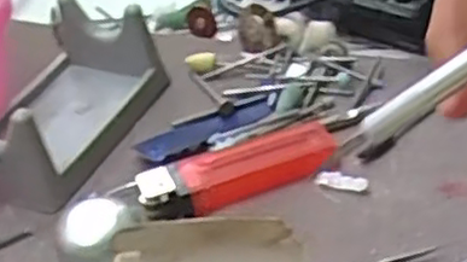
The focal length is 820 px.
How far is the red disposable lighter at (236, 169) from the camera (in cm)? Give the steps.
Opposite edges: (138, 204), (337, 141)
Real size ≈ 8.3 cm
Size in the image = √((337 - 138)² + (204 - 141)²) = 209 px
Distance from the camera = focal length · real size / size in the image = 820 · 8.3 / 209 = 32.6 cm
